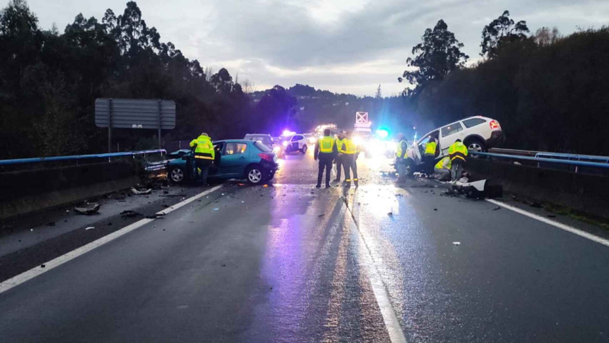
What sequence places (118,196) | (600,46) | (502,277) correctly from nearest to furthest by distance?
(502,277)
(118,196)
(600,46)

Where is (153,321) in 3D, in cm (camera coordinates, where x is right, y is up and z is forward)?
(-137, -136, 504)

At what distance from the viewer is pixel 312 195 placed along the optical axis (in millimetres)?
15469

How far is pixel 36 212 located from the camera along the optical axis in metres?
11.5

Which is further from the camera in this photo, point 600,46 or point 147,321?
point 600,46

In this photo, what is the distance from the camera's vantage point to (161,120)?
79.1 feet

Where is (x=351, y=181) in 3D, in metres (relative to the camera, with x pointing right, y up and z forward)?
(1.64, -0.35, 19.64)

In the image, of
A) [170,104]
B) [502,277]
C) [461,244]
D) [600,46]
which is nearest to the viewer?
[502,277]

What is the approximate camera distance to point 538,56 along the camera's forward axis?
120 ft

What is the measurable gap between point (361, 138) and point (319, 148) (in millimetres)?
27718

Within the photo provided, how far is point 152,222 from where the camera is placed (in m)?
10.8

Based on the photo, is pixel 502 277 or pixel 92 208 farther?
pixel 92 208

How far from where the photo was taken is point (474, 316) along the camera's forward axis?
5.19 meters

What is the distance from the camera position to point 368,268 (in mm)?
7031

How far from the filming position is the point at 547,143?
1564 inches

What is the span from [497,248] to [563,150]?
110ft

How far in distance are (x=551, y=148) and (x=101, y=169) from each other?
34196 millimetres

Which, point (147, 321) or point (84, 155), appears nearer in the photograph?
point (147, 321)

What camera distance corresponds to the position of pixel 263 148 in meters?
19.1

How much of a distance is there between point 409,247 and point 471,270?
1.50m

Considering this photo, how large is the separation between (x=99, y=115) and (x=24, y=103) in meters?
24.6

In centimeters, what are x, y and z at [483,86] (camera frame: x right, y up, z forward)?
(1560, 744, 4862)

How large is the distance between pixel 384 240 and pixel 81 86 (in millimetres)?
48056
